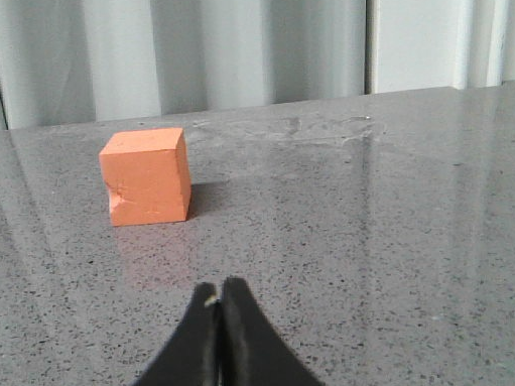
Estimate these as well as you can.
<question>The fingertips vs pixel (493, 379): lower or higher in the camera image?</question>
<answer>higher</answer>
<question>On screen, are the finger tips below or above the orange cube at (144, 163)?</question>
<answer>below</answer>
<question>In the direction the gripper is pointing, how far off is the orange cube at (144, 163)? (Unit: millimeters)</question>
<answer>259 mm</answer>
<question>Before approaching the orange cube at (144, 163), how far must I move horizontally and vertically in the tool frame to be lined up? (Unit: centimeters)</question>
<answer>6.1 cm left / 4.8 cm down</answer>
